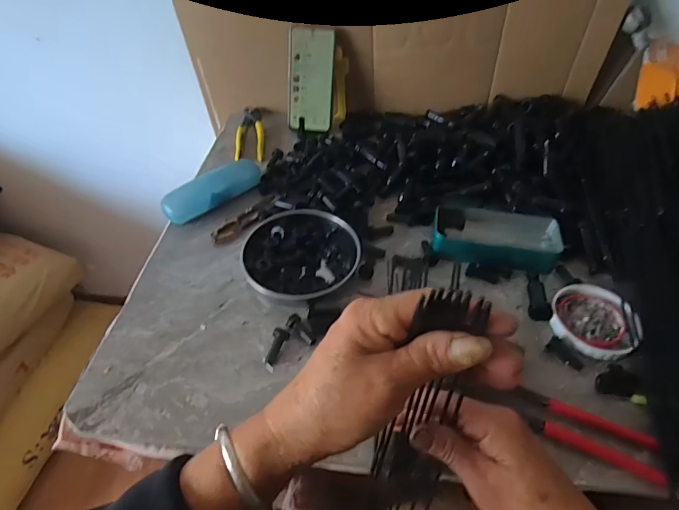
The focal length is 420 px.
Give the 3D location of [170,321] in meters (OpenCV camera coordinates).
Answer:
(-0.190, 0.075, 0.471)

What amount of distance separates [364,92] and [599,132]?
39.3 centimetres

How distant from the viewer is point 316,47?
0.707 metres

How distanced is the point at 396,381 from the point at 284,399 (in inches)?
2.45

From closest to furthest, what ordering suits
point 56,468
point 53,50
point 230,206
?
1. point 230,206
2. point 56,468
3. point 53,50

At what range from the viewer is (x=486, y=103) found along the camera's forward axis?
29.43 inches

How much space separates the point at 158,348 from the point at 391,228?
12.64 inches

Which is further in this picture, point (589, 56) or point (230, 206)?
point (589, 56)

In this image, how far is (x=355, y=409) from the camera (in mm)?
209

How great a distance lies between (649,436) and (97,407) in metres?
0.506

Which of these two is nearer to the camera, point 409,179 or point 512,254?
point 512,254

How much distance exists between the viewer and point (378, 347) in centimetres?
22.4

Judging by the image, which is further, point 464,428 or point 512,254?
point 512,254

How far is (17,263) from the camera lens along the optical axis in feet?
3.411

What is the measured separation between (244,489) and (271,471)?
0.015 m

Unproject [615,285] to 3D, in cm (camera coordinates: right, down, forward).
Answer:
(32.6, 3.6, 49.4)

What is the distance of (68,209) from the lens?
1.218 m

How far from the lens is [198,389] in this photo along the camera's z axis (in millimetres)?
409

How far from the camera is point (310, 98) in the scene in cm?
73.7

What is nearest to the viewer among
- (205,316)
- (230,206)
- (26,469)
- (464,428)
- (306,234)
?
(464,428)

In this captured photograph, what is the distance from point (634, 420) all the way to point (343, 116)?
64.3 cm

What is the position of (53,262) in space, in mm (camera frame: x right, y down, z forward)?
(-751, 20, 1097)

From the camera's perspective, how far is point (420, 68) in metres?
0.732
